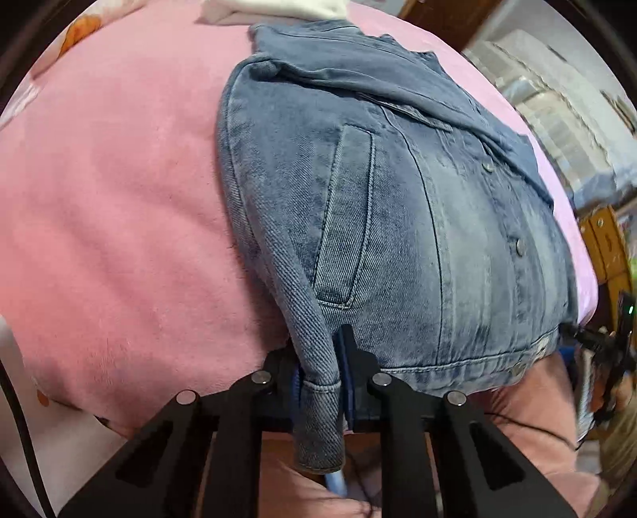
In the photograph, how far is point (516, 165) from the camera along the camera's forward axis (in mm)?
274

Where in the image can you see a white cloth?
(278, 8)

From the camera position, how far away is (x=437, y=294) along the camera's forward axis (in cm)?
13.5

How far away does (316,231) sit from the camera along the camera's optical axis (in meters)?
0.12

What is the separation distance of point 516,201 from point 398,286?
9.42 inches

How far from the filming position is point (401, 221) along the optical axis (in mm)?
140

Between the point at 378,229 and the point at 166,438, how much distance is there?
0.14 m

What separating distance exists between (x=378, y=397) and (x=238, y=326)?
6.7 centimetres

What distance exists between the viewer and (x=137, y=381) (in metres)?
0.08

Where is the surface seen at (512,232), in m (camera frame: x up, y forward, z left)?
(0.038, 0.192, -0.197)

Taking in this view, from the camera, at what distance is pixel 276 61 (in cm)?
16.0

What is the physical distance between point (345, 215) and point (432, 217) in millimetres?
68

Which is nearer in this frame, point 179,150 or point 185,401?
point 185,401

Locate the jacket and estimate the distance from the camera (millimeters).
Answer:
(398, 206), 143 millimeters

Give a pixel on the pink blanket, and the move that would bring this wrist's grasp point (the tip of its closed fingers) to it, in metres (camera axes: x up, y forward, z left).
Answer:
(119, 206), offset (0.069, -0.033, 0.108)

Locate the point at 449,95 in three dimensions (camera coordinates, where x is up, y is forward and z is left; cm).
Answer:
(26.4, 26.5, -19.8)

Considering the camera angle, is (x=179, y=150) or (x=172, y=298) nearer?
(x=172, y=298)

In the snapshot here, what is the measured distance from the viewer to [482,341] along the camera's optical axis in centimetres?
14.2

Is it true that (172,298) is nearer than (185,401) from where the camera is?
No

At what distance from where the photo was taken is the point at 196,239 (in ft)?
0.35
